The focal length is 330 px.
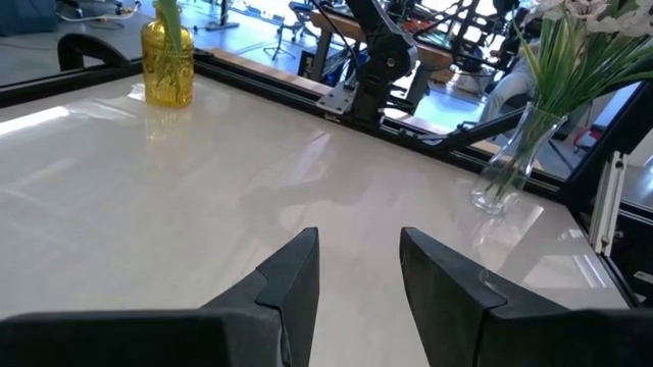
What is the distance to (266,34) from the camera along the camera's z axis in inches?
161.88

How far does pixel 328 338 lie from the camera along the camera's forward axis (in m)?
0.237

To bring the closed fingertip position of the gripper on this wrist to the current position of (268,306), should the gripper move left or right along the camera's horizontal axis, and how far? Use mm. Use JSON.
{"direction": "left", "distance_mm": 21}

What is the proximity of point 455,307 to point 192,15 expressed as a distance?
15.366 feet

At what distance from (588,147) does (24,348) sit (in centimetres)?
64.1

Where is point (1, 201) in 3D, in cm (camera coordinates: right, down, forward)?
(-26.2, 1.2, 26.1)

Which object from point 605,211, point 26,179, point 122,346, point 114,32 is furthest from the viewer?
point 114,32

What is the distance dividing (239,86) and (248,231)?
0.355 metres

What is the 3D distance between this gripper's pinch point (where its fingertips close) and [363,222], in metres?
0.250

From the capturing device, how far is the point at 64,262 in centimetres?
23.3

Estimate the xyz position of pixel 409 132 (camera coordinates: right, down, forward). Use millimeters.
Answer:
(134, -92, 556)

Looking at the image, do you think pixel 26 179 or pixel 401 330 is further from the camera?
pixel 26 179

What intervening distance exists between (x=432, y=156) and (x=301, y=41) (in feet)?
12.665

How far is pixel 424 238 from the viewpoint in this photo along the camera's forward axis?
3.80 inches

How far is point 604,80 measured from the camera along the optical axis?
0.340m

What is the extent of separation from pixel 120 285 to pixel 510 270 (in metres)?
0.365

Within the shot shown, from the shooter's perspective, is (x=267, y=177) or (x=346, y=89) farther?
(x=346, y=89)

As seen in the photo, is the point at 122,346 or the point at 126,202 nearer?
the point at 122,346

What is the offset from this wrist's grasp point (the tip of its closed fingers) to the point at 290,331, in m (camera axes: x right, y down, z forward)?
(-0.018, 0.010, -0.044)

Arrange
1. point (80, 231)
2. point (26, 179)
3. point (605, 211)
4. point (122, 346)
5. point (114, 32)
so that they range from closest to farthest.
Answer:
point (122, 346) < point (80, 231) < point (26, 179) < point (605, 211) < point (114, 32)

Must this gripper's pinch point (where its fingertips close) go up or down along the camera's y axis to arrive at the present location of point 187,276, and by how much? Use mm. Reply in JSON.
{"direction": "down", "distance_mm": 49}

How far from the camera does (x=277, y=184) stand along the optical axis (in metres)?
0.375

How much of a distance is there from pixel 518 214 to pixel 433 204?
0.140m

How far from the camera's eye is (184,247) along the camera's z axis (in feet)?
0.886

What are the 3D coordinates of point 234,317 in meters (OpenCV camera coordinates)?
(-0.011, 0.016, 0.039)

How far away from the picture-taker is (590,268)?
39.8 cm

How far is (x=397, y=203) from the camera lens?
0.404 metres
